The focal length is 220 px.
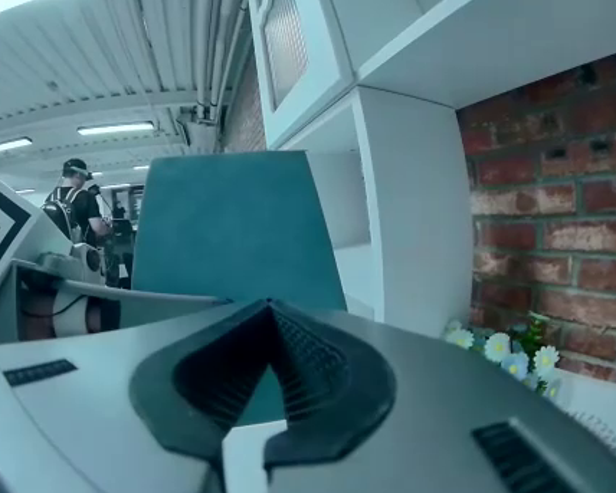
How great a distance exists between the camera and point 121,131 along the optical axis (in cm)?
227.8

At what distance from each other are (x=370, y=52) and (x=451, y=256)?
0.979 feet

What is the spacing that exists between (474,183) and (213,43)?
2042mm

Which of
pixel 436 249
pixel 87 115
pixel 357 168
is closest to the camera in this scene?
pixel 436 249

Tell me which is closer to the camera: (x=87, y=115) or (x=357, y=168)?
(x=357, y=168)

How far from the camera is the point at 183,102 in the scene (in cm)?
219.7

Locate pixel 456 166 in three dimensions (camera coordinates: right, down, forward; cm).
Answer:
(23.5, -11.3, 29.4)

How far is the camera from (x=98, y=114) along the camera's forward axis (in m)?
1.754

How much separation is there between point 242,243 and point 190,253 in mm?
38

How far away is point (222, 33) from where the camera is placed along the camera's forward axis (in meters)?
1.042

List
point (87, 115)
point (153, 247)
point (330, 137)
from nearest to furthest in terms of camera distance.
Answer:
point (153, 247) < point (330, 137) < point (87, 115)

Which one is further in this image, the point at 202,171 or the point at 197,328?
the point at 202,171

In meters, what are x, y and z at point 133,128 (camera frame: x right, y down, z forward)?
(-2.531, -1.612, 2.224)

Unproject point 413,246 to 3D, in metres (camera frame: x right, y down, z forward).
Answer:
(0.127, 0.003, 0.258)

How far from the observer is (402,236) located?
24.6cm

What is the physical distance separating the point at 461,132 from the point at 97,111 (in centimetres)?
363.0

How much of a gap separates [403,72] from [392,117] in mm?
54

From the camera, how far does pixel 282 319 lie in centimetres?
10.1

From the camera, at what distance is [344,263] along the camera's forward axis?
1.346 feet

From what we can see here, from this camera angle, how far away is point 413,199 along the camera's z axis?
249 mm

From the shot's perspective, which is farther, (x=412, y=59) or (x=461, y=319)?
(x=461, y=319)

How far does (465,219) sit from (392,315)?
202mm

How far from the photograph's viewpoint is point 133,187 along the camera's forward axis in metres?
2.754
